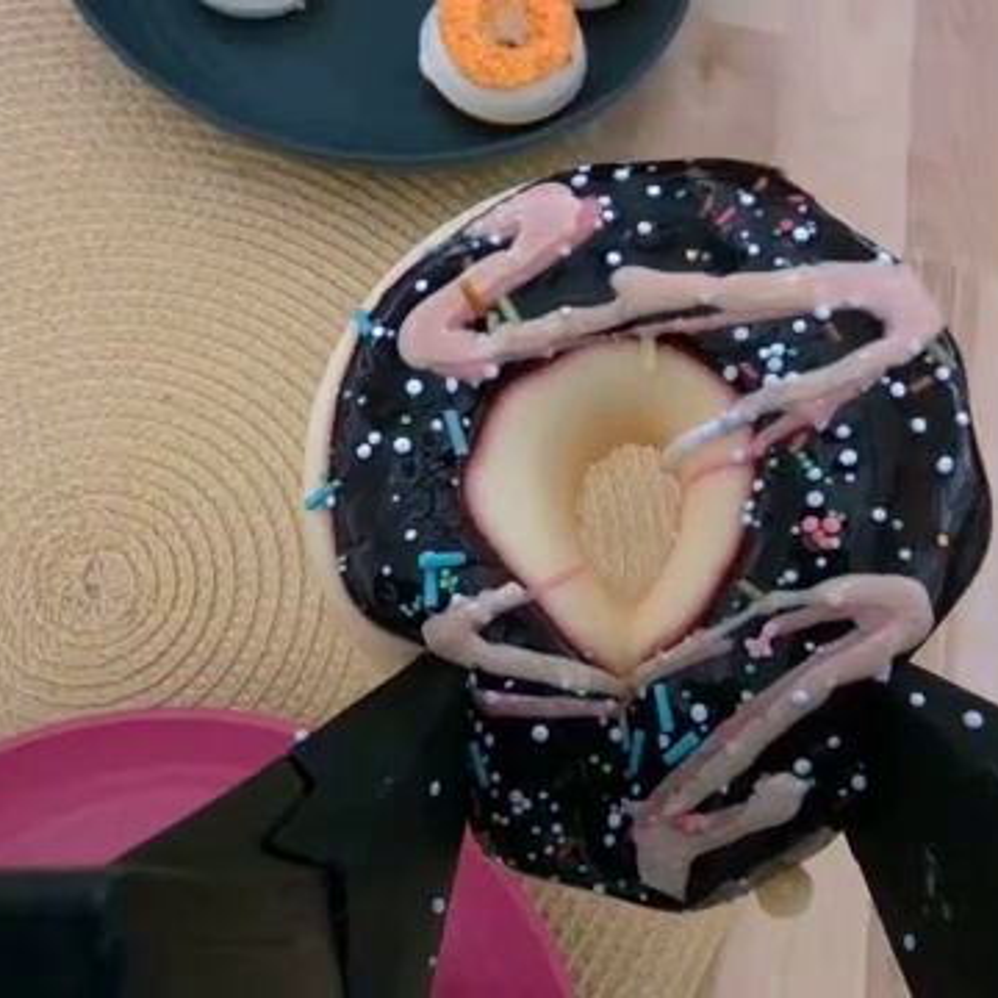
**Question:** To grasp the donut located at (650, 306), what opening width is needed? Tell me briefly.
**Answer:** roughly 6.1 cm

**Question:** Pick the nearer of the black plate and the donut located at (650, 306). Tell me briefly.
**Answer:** It's the donut.

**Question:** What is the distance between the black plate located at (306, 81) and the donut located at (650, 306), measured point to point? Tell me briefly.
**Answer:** Just about 22.1 cm.

